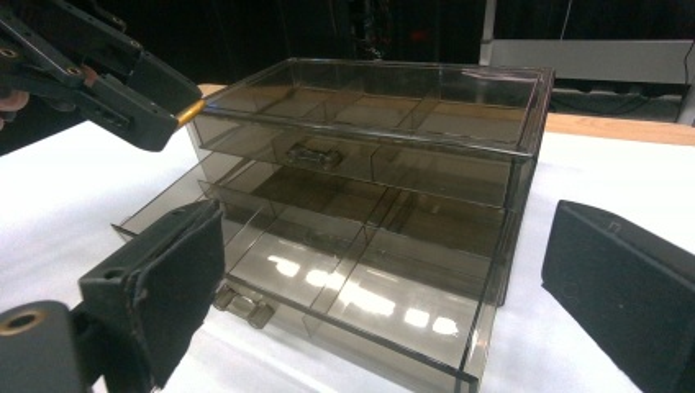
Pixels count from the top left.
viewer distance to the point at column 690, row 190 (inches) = 11
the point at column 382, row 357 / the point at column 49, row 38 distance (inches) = 9
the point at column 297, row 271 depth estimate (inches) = 10
